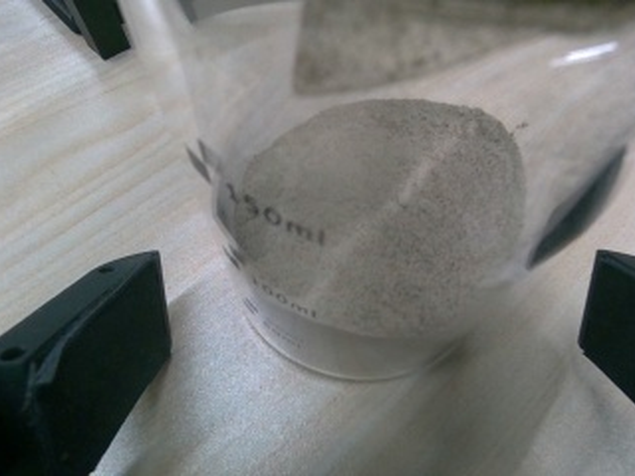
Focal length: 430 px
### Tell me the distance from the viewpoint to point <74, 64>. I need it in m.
0.14 meters

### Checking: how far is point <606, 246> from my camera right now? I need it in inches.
4 inches

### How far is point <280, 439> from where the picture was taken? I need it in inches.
4 inches

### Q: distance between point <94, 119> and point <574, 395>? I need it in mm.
151 millimeters

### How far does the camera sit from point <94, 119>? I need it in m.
0.13 meters

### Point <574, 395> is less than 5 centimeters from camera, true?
No

